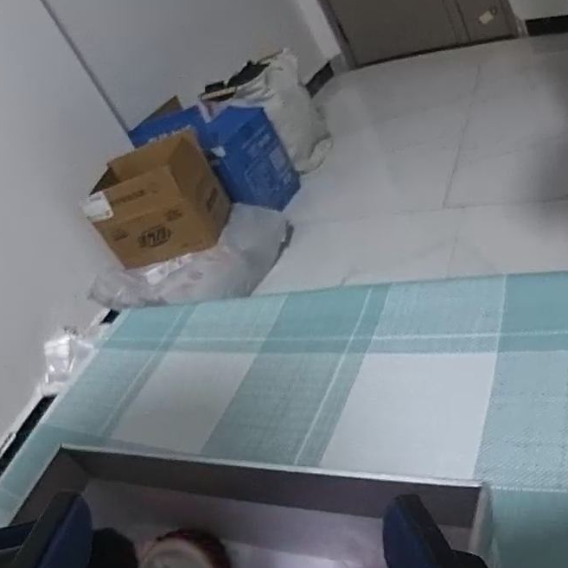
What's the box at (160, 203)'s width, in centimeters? 29.2
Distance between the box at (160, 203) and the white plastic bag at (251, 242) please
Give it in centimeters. 22.1
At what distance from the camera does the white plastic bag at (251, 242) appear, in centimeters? 117.5
